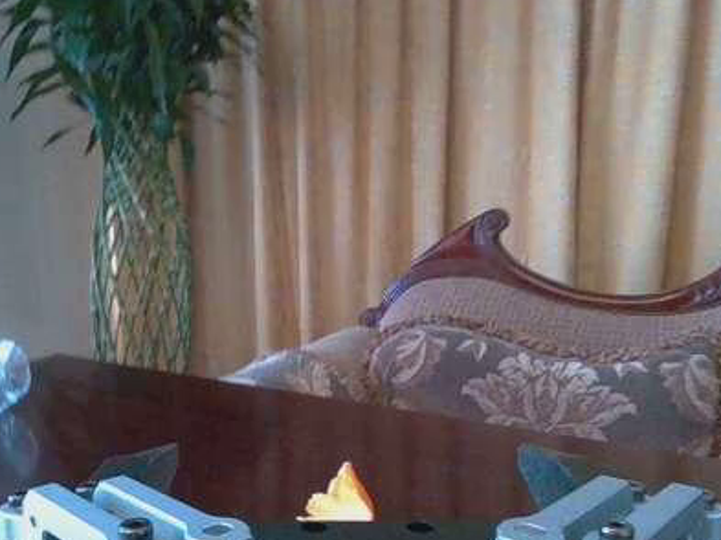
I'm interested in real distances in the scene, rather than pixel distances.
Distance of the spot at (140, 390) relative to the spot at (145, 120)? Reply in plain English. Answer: Straight-line distance, the spot at (145, 120) to the spot at (140, 390): 1.55 m.
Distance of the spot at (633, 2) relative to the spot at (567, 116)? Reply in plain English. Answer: Straight-line distance, the spot at (567, 116) to the spot at (633, 2): 0.34 m.
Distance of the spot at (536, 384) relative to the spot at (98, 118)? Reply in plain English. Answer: Straight-line distance, the spot at (98, 118) to the spot at (536, 384): 1.38 m.
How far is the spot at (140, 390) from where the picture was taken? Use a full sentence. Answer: The spot at (140, 390) has a depth from the camera of 0.61 m.
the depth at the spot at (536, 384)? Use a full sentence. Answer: The spot at (536, 384) sits 1.43 m from the camera.
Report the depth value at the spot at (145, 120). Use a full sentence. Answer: The distance between the lens and the spot at (145, 120) is 2.01 m.
